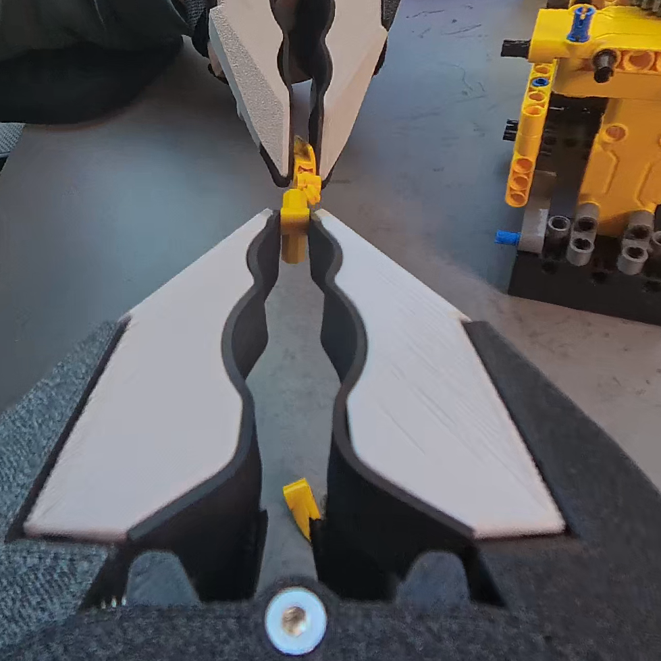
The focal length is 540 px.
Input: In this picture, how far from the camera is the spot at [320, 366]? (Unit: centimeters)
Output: 21.2
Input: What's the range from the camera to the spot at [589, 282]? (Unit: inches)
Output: 7.8
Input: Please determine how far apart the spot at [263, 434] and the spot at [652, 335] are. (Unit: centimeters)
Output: 14.5
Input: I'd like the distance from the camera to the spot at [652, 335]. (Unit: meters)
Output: 0.205
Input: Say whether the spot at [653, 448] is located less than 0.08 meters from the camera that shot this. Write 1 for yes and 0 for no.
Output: 0
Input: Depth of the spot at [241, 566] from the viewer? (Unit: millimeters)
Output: 177
